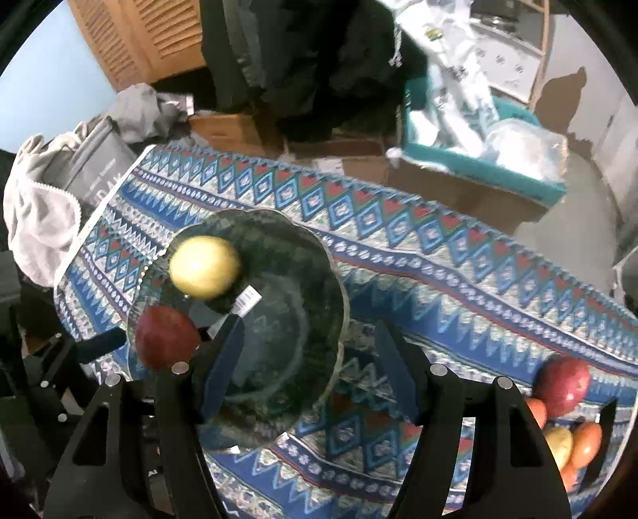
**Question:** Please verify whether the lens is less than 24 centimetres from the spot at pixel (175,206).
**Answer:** No

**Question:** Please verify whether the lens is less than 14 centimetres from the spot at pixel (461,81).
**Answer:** No

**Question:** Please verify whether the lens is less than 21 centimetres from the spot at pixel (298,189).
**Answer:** No

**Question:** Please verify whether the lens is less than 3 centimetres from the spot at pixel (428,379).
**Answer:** No

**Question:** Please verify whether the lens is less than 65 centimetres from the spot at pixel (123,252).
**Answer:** Yes

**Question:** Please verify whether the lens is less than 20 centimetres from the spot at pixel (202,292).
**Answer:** No

